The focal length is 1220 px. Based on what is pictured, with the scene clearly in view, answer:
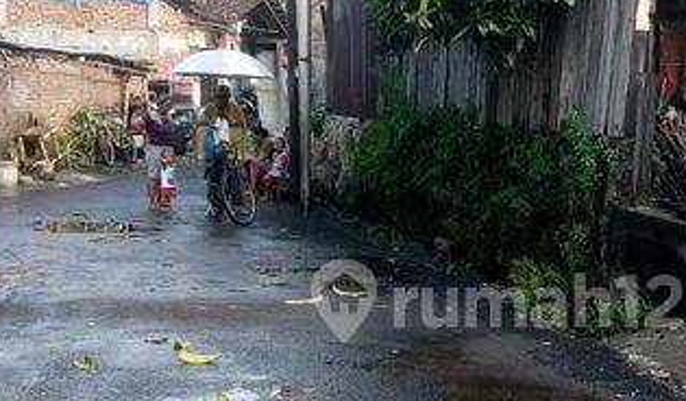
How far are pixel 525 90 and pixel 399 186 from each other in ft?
10.1

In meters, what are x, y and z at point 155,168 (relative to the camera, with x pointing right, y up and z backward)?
(-2.71, 0.44, -18.63)

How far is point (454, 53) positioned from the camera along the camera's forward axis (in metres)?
12.9

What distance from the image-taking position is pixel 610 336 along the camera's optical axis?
8.29 m

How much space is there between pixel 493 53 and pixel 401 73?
4.47 metres

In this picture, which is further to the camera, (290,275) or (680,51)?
(290,275)

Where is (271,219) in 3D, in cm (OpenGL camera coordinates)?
(-97, -27, -1724)

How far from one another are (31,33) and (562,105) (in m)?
21.6

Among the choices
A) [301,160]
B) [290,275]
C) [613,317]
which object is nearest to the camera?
[613,317]

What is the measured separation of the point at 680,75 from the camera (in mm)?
9948

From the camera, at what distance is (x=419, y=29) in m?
11.2

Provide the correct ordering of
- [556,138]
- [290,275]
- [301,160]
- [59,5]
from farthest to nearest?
[59,5] → [301,160] → [290,275] → [556,138]

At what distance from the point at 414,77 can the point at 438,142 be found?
2011 mm

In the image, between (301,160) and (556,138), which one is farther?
(301,160)

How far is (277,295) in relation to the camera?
1054 cm

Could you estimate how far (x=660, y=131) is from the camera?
9596mm

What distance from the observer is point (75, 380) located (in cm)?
730

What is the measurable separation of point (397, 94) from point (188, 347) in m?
7.45

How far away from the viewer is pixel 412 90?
14504mm

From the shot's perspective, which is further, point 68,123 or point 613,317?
point 68,123

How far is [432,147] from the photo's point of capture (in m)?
12.9

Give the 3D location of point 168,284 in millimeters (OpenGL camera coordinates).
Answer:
(-1529, -755, -11152)

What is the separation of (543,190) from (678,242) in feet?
6.08
